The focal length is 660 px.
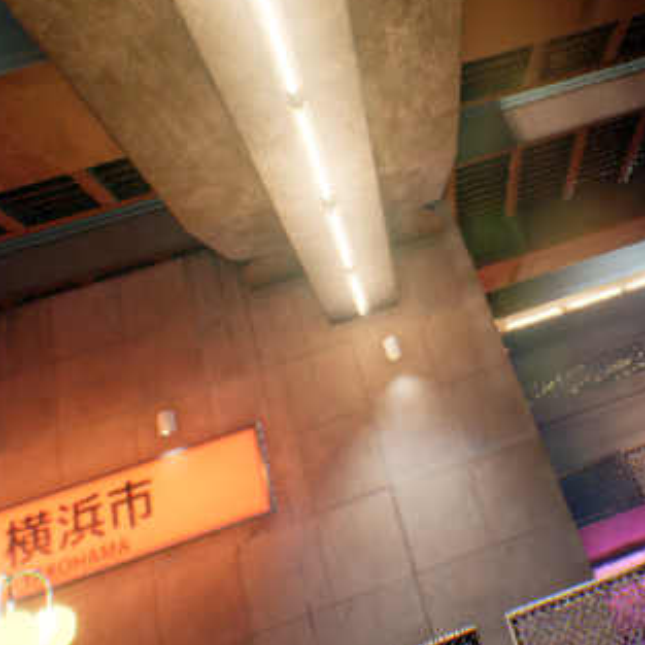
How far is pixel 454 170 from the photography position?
15351mm

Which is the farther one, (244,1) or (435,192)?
(435,192)

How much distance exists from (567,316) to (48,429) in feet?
106

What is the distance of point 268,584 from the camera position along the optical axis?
13130 mm

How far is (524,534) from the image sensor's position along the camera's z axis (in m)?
12.6

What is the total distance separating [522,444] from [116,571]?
780 cm

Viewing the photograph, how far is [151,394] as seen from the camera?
14.6 metres

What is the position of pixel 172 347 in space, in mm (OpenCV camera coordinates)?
(-3048, 370, 14808)

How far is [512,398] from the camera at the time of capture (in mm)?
13264

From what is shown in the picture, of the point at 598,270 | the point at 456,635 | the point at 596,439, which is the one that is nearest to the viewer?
the point at 456,635

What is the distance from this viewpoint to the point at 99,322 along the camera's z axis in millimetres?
15253

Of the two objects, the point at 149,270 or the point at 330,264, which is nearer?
the point at 330,264

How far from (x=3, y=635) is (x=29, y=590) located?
32.7 ft

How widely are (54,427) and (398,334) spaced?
7.10 meters

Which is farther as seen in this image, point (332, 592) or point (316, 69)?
point (332, 592)

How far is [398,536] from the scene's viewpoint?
12.9 metres

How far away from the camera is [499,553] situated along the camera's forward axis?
12.6 metres

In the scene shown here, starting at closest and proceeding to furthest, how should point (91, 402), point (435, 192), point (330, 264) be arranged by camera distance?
1. point (330, 264)
2. point (435, 192)
3. point (91, 402)

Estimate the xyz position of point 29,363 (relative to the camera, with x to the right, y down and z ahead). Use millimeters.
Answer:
(-5967, 665, 15225)

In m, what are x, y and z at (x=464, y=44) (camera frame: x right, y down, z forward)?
(2.07, -4.08, 8.93)

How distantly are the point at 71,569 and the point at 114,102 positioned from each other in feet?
30.7

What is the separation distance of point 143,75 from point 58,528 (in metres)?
9.65

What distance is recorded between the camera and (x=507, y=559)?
12.5 metres
